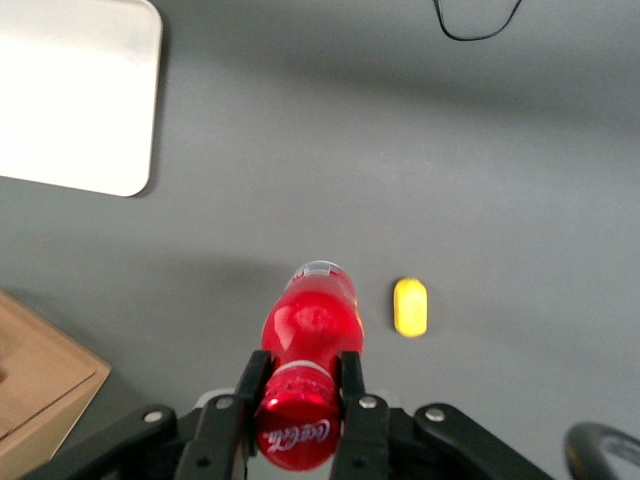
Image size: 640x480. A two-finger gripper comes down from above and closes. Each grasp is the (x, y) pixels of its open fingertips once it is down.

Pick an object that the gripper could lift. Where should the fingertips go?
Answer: [[385, 304], [430, 304]]

